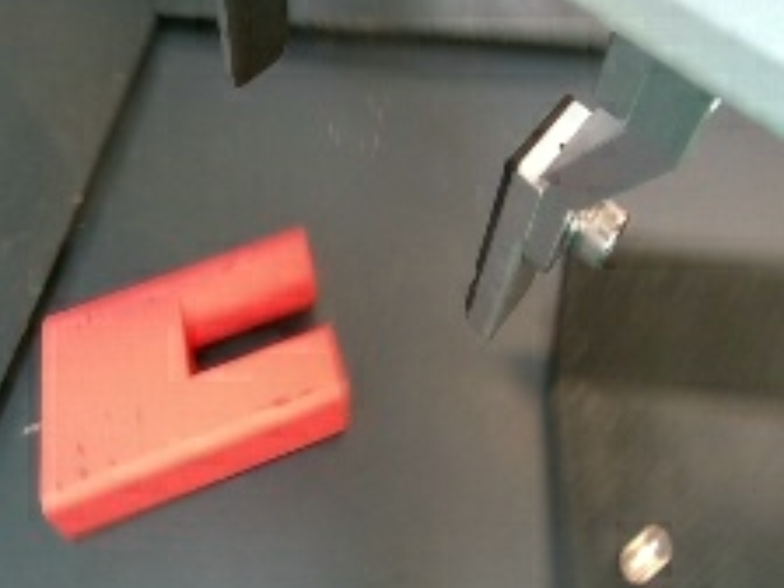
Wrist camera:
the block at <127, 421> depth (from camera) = 18.2 cm
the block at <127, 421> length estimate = 9.9 cm
